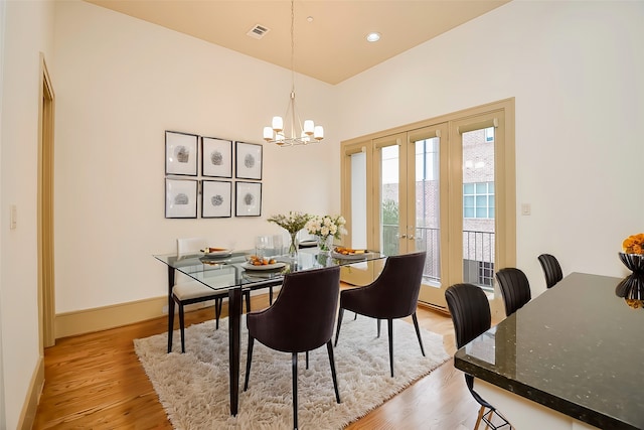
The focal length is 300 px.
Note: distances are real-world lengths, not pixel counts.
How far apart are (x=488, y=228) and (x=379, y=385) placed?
217cm

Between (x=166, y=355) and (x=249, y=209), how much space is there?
2.06 m

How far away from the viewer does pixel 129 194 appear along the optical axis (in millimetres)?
3291

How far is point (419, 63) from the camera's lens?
155 inches

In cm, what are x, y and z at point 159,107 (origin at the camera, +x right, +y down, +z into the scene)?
(-187, -124, 347)

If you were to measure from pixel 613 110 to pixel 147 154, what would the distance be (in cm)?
447

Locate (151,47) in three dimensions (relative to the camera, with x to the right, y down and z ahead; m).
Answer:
(-1.94, -1.90, 3.43)

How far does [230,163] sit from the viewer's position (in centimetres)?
397

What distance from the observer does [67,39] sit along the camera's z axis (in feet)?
9.73

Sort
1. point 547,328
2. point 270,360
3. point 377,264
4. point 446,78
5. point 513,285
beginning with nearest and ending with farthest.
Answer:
point 547,328 → point 513,285 → point 270,360 → point 446,78 → point 377,264

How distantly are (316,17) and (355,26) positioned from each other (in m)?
0.49

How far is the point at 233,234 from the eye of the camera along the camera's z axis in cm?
402

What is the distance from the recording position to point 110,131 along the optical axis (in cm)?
319

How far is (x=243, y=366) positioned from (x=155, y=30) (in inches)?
146

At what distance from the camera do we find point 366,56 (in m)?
4.23

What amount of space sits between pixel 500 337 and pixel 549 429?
290mm

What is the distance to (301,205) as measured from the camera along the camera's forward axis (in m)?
4.77

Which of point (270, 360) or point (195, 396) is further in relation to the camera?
point (270, 360)

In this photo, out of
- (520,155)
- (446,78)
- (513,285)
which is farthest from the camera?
(446,78)

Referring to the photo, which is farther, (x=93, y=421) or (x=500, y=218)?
(x=500, y=218)

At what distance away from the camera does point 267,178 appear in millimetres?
4355

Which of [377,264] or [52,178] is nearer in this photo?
[52,178]

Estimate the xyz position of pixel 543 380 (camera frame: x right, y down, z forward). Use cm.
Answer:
(53, 39, 72)
